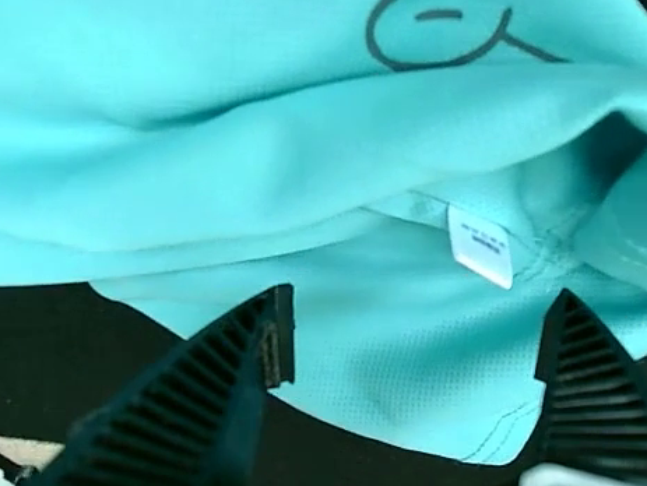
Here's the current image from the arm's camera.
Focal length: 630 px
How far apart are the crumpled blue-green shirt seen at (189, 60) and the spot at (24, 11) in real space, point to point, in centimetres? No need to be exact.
~4 centimetres
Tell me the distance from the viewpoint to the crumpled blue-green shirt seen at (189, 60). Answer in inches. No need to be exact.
~5 inches
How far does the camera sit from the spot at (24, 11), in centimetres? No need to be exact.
~13 centimetres
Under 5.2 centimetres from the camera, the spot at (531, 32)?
No
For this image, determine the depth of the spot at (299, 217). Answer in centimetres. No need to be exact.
~14 centimetres
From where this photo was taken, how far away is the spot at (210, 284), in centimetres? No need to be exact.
~17 centimetres
